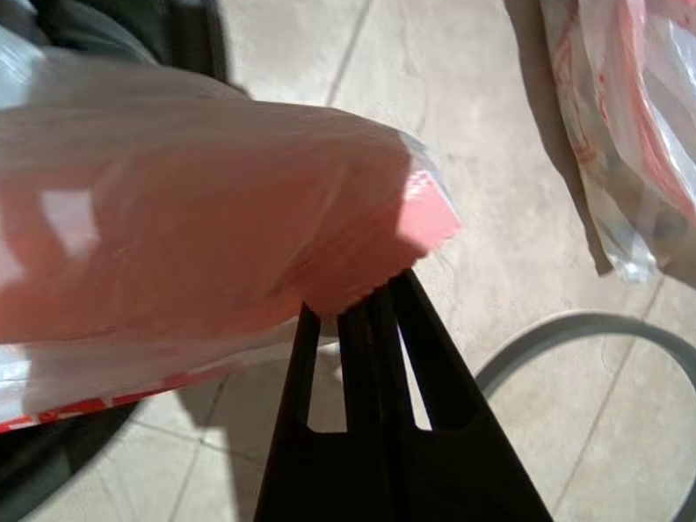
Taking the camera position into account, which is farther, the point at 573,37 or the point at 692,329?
the point at 692,329

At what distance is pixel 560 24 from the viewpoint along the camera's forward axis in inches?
14.69

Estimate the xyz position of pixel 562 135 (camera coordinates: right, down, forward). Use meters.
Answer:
(0.156, -0.091, 0.432)

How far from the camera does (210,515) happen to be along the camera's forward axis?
0.430 metres

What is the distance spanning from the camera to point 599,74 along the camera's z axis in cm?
33.4

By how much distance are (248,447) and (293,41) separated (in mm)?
295

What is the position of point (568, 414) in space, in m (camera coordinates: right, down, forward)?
(0.176, 0.124, 0.467)

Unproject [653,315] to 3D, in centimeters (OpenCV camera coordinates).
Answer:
(24.0, 4.3, 46.5)

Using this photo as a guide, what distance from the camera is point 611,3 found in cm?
30.8

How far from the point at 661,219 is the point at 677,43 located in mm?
114

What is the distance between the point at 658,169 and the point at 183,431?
0.358 meters

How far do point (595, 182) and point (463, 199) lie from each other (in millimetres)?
88

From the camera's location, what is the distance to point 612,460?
0.484 metres

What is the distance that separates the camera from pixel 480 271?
1.417 feet

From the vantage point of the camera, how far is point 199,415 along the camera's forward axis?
1.364ft

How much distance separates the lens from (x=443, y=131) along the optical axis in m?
0.414

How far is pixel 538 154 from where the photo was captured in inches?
16.90

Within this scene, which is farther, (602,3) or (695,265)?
(695,265)

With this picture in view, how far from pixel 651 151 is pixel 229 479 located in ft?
1.182

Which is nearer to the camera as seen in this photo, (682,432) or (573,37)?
(573,37)
